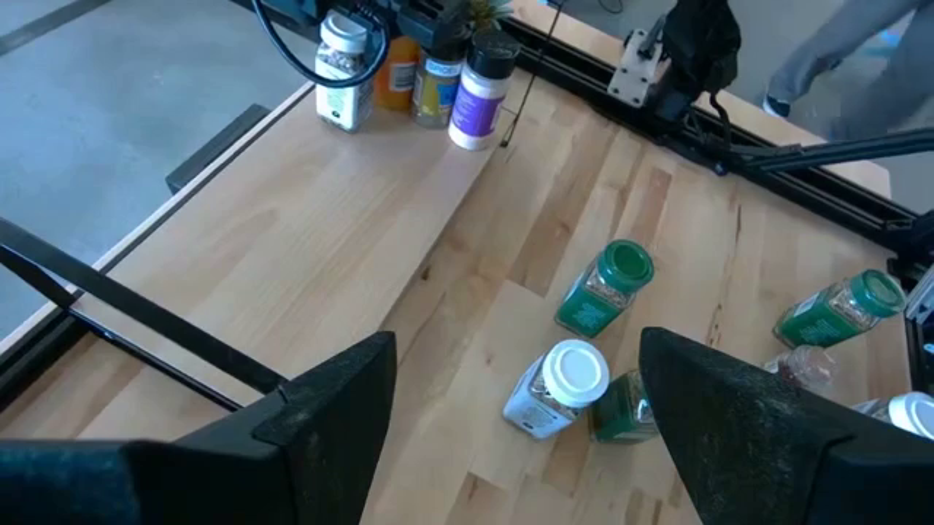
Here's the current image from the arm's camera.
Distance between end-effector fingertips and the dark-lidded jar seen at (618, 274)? 287 millimeters
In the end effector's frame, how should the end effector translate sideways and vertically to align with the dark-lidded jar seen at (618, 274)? right 107 millimeters / down 79 millimeters
